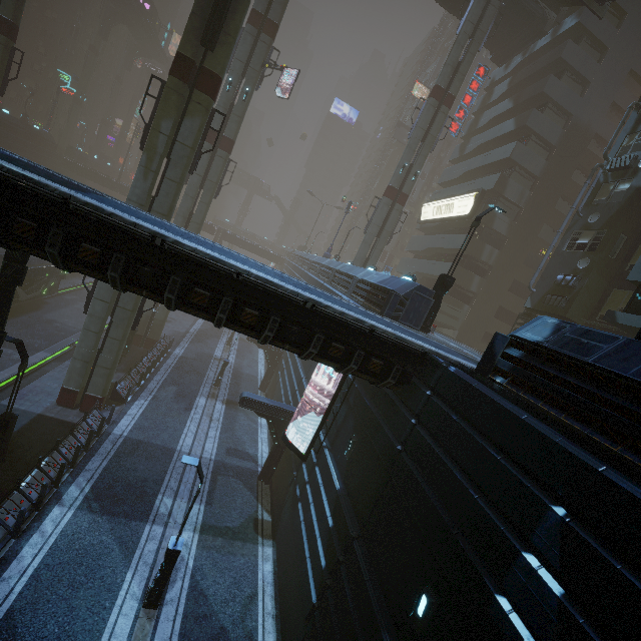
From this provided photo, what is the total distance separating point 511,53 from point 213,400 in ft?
145

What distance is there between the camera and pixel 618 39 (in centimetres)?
2853

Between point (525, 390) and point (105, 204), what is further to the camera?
point (105, 204)

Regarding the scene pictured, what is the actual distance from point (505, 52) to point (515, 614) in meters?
45.3

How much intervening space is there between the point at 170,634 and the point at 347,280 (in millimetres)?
19115

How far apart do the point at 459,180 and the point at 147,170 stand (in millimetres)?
33704

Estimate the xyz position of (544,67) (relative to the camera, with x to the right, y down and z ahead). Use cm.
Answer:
(2073, -2343, 2969)

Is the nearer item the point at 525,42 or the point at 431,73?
the point at 525,42

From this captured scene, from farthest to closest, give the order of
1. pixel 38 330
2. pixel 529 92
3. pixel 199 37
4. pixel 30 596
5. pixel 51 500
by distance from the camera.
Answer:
pixel 529 92 > pixel 38 330 > pixel 199 37 > pixel 51 500 > pixel 30 596

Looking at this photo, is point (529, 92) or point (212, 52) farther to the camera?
point (529, 92)

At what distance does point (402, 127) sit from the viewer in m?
56.8

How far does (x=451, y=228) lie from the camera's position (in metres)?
36.2

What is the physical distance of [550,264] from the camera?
20312 millimetres

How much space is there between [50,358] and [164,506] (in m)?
15.7

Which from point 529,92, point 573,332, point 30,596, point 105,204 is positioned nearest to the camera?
point 573,332

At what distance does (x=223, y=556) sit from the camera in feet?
45.3

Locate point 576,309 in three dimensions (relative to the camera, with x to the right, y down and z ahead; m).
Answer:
(14.50, -0.60, 18.16)

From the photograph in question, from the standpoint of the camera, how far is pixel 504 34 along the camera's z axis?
31719mm

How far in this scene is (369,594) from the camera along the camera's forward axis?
8266 mm

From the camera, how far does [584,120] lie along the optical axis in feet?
97.6

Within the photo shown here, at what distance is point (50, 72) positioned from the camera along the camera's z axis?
56844mm

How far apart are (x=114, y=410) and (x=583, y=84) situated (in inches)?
1807

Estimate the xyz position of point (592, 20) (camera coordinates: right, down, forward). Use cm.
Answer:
(2352, -2594, 2772)
